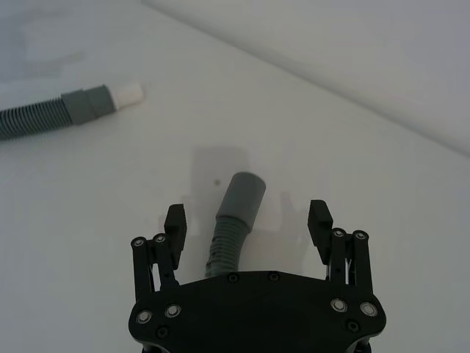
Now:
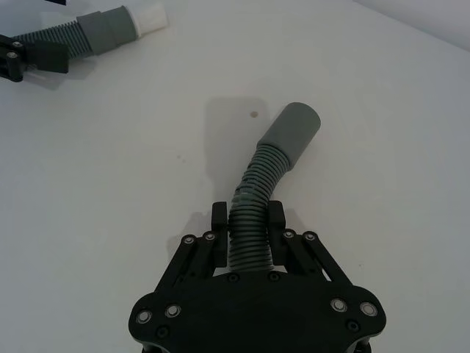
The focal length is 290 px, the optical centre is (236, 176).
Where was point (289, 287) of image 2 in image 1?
on the gripper
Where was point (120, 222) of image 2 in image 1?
[78, 294]
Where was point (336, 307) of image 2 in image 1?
on the gripper
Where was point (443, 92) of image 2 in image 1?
[375, 174]
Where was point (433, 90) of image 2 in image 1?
[366, 172]
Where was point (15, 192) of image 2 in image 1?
out of view
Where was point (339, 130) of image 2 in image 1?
[287, 207]
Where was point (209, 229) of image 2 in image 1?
hidden
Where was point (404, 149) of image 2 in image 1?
[343, 224]
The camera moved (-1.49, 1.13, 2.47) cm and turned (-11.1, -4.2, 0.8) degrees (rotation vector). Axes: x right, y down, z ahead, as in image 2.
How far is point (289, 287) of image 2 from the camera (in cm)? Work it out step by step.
In image 1: it moves with the camera, so can't triangulate
Depth ≈ 10.6 cm
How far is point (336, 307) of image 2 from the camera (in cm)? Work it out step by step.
In image 1: it moves with the camera, so can't triangulate
Depth ≈ 9.8 cm
